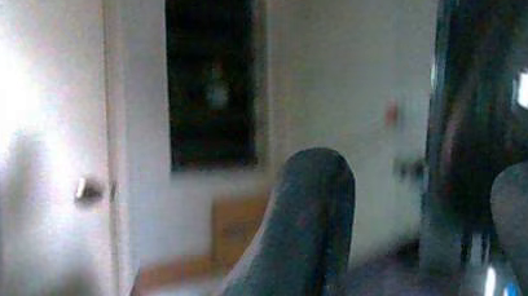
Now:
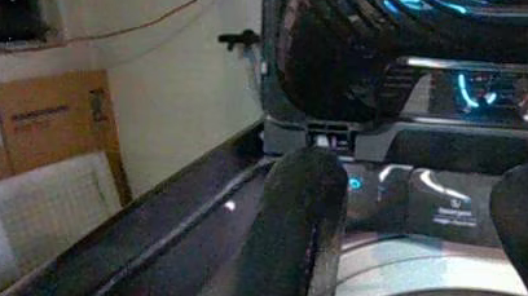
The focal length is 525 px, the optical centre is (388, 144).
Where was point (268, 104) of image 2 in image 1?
[426, 217]
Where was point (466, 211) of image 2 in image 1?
out of view
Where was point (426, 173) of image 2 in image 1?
out of view
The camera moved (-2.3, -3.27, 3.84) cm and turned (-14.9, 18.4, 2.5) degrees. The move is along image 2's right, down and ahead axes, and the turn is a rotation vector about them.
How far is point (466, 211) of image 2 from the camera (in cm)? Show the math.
In image 1: out of view, so can't triangulate
Estimated depth ≈ 49.7 cm
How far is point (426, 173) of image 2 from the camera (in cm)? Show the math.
In image 1: out of view, so can't triangulate
Estimated depth ≈ 49.8 cm
